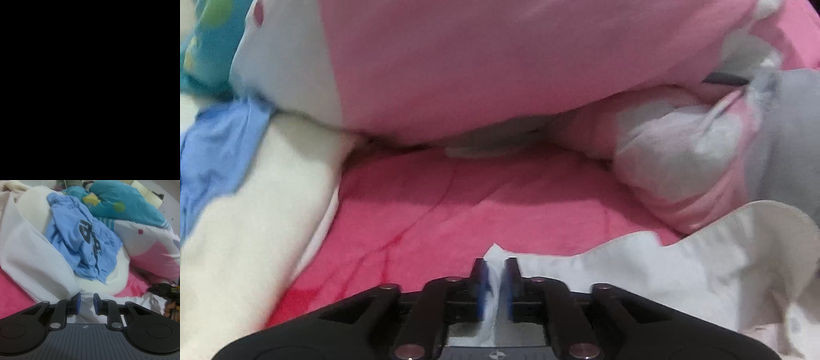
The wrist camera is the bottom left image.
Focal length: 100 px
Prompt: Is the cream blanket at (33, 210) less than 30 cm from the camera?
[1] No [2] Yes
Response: 2

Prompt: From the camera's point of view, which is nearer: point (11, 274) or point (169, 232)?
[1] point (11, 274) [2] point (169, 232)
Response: 1

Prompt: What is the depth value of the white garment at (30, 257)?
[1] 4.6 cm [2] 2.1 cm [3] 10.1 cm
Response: 3

